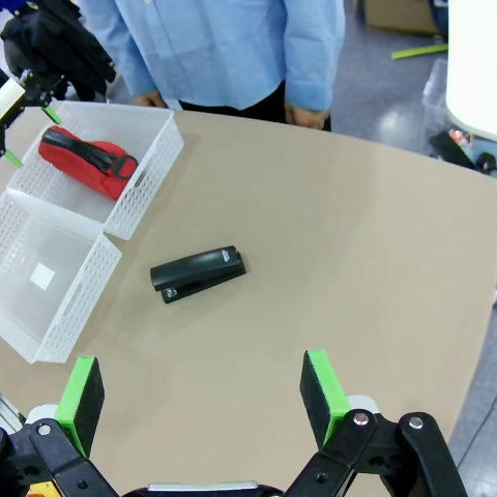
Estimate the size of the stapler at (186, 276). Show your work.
Real size ~ 11.5 cm
Edge pixels: (154, 287), (242, 258)
Size in the image = sqrt((242 - 154)**2 + (287 - 258)**2) = 93 px
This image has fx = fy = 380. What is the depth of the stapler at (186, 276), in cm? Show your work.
Depth = focal length * real size / size in the image = 380 * 11.5 / 93 = 47.0 cm
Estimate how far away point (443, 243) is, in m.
0.400
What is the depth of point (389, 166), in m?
0.466
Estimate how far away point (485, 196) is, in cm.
39.6
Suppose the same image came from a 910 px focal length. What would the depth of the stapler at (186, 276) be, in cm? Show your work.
Depth = focal length * real size / size in the image = 910 * 11.5 / 93 = 112.5 cm
